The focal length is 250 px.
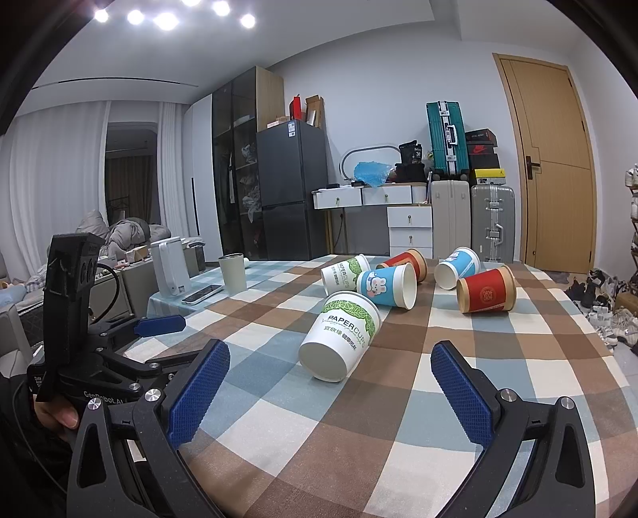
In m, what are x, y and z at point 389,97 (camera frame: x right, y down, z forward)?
(0.595, -1.771, 1.903)

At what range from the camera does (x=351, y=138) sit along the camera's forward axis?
221.5 centimetres

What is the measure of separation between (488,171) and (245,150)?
2.379m

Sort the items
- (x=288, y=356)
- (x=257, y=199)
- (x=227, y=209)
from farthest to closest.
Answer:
(x=227, y=209), (x=257, y=199), (x=288, y=356)

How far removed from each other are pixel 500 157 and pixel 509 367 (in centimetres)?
231.8

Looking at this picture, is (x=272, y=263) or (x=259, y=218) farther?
(x=259, y=218)

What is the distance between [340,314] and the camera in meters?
0.248

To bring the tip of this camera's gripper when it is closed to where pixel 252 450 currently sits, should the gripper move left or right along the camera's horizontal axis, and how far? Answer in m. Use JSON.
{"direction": "left", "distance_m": 0.062}

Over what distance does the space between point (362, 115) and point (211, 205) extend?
2.043m

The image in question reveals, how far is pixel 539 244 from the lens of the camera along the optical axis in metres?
1.681

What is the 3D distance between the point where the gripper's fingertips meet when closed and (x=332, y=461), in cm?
10.0

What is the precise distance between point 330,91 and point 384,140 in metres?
0.882

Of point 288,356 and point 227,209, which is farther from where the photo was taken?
point 227,209

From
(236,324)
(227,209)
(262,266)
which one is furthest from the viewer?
(227,209)

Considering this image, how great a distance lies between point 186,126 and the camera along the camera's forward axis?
260.0 cm

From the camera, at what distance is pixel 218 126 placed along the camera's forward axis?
93.15 inches

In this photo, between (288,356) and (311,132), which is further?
(311,132)

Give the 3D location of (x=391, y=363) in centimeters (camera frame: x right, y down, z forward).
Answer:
(6.8, 9.7, 25.4)

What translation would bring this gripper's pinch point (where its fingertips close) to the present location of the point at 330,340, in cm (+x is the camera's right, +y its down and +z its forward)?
(-0.1, 2.3, 8.9)

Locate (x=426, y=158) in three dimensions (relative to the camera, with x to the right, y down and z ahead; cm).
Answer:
(85.7, -103.4, 186.6)

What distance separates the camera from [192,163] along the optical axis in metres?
2.687

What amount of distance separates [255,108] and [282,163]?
84.5 cm

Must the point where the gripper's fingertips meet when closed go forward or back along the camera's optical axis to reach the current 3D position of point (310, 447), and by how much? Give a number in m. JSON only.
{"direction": "forward", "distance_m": 0.027}

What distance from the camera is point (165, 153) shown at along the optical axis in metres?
2.484

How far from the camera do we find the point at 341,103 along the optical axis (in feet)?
6.986

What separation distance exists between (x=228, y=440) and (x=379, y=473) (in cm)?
12.4

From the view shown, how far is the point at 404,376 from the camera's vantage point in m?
0.228
